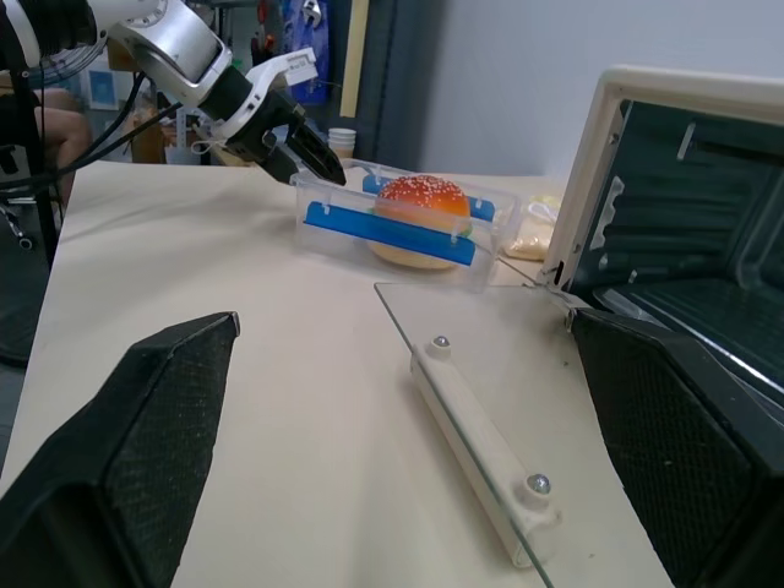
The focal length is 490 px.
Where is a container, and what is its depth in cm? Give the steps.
Location: (338, 226)
Opposite edges: (298, 201), (499, 244)
Span in the image = √((499 - 298)² + (244 - 201)²) = 206 px
Physical span ≈ 17.2 cm
Depth = focal length × physical span / span in the image = 490 × 17.2 / 206 = 40.9 cm
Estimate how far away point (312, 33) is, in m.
1.15
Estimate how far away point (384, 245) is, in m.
0.41
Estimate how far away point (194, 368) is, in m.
0.08
